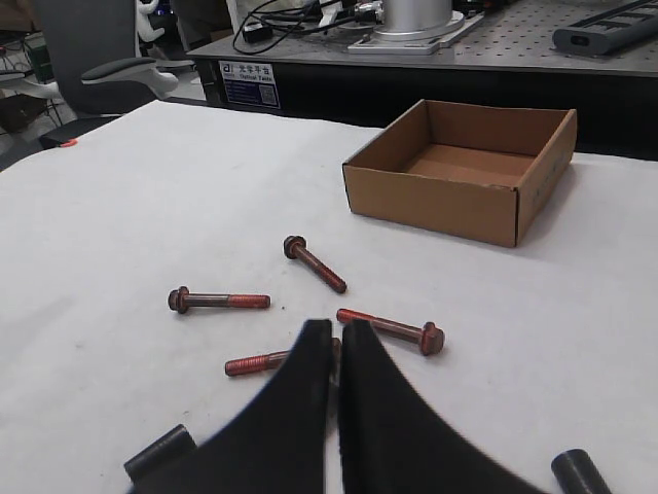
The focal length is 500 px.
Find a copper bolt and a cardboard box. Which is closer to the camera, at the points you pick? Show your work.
Copper bolt: pixel (181, 298), depth ≈ 36.5 cm
Cardboard box: pixel (465, 170), depth ≈ 47.8 cm
Depths: 36.5 < 47.8
Answer: copper bolt
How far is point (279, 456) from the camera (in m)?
0.066
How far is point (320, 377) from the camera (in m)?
0.089
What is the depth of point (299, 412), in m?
0.078
